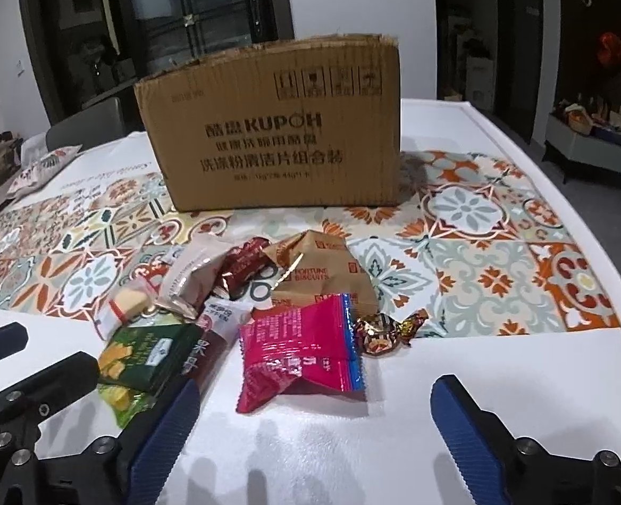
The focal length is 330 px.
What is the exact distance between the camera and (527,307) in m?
0.189

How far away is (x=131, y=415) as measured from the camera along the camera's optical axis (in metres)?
0.154

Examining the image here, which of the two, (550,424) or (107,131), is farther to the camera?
(107,131)

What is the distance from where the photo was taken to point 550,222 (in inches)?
10.16

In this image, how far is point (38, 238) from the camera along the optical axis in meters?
0.383

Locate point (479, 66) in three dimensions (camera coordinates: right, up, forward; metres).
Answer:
(1.692, 1.954, 2.640)

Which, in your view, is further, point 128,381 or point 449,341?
point 449,341

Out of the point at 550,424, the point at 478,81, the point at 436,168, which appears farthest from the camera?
the point at 478,81

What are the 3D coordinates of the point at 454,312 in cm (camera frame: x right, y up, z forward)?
(9.4, -3.8, 19.7)

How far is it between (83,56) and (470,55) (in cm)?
369.5

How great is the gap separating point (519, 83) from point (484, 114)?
0.634m

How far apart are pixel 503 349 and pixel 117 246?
0.361 meters

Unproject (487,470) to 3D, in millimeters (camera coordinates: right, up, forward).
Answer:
(45, -54, 61)

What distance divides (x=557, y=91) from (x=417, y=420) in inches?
101.64

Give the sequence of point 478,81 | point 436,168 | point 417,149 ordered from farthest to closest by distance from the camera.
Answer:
point 478,81, point 417,149, point 436,168

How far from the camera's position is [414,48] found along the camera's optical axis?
1.130m

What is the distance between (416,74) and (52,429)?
1.515 meters

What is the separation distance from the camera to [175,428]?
0.282 ft

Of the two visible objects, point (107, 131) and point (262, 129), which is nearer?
point (262, 129)

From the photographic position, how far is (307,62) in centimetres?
21.6

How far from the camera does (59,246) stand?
34.3 centimetres

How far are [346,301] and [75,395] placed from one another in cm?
14.5

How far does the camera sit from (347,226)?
27.9 centimetres
